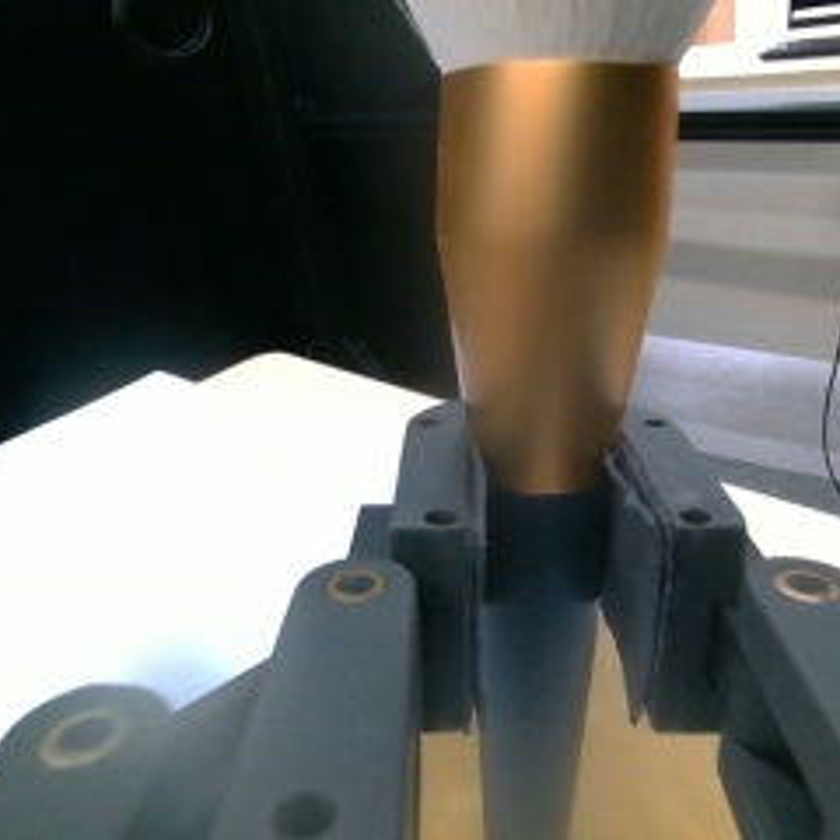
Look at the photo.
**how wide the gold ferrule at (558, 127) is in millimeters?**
The width of the gold ferrule at (558, 127) is 24mm.

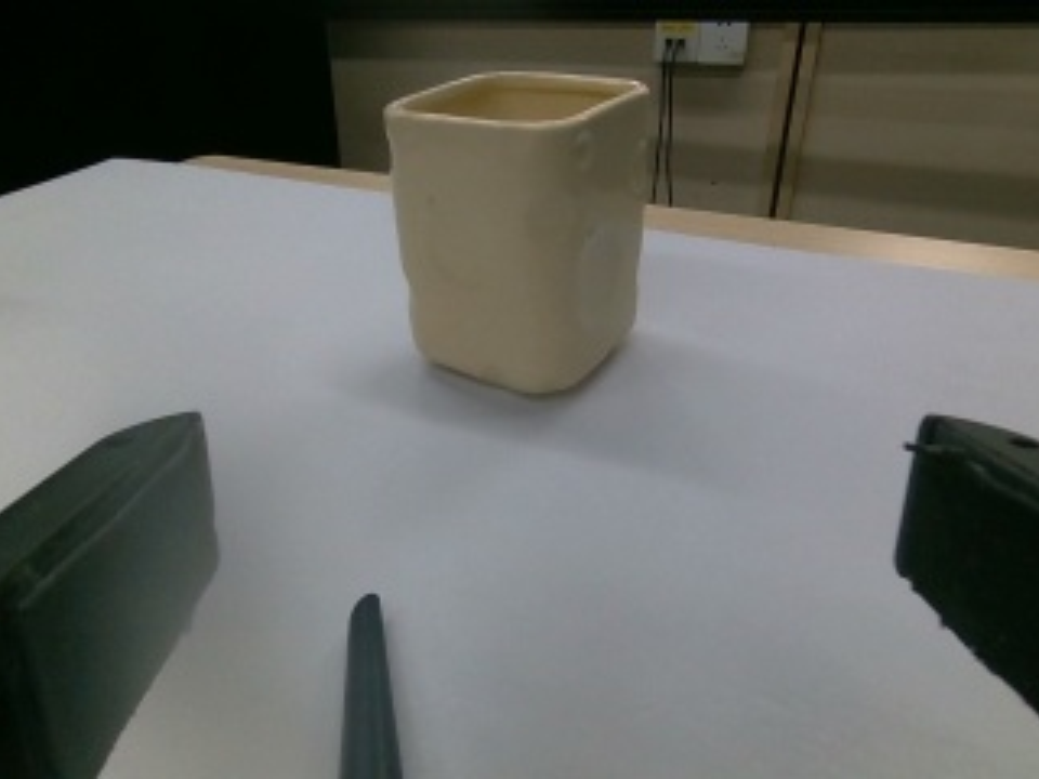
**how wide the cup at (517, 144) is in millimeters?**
The width of the cup at (517, 144) is 96mm.

